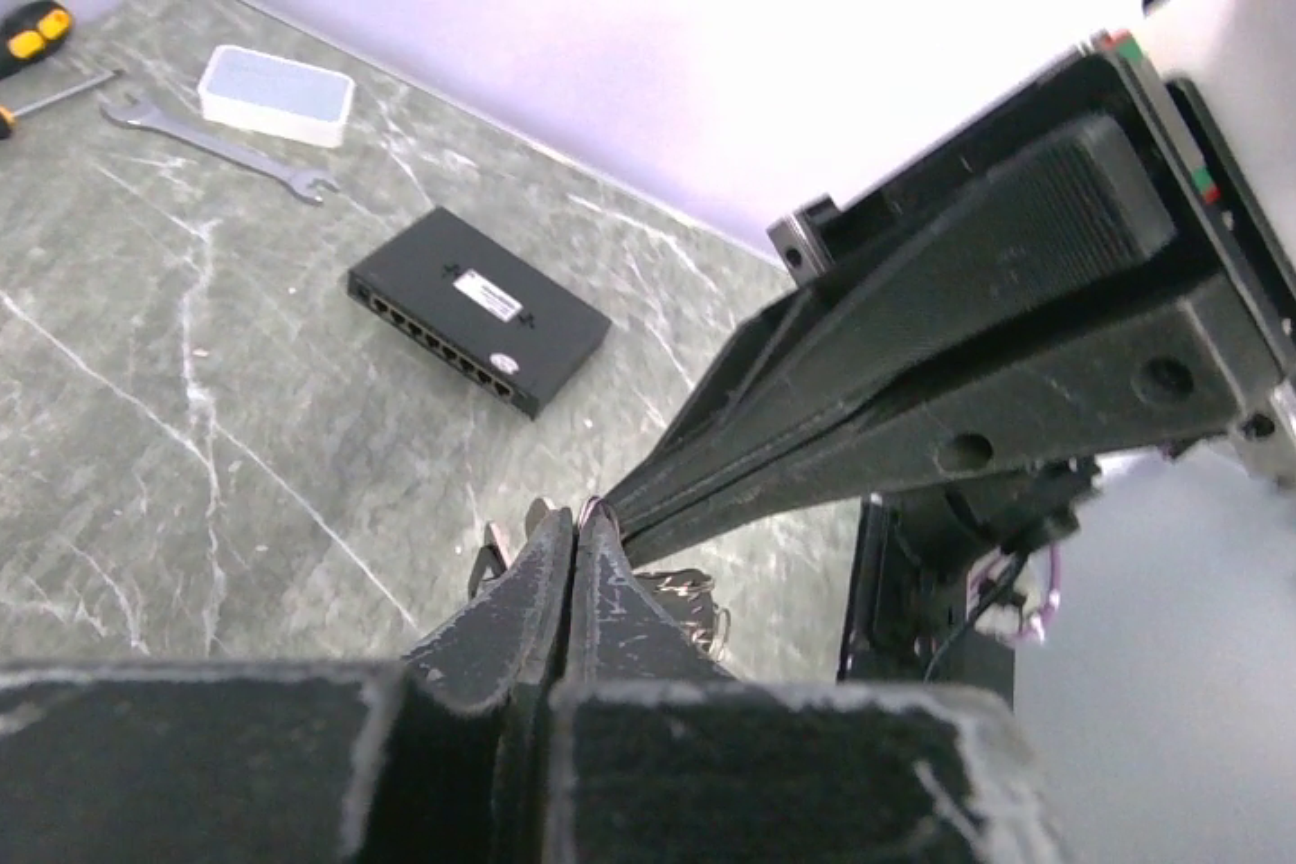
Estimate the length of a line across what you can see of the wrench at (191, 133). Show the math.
True size: about 15.8 cm
Opposite edges: (120, 104), (324, 188)
Size in pixels = sqrt((324 - 120)^2 + (188 - 104)^2) = 221 px
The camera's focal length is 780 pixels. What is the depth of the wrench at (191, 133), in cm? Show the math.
Depth = focal length * true size / size in pixels = 780 * 15.8 / 221 = 55.8 cm
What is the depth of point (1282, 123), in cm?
11.8
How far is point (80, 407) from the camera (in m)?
0.437
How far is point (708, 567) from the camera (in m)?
0.511
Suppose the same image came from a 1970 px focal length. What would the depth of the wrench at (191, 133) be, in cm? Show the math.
Depth = focal length * true size / size in pixels = 1970 * 15.8 / 221 = 140.8 cm
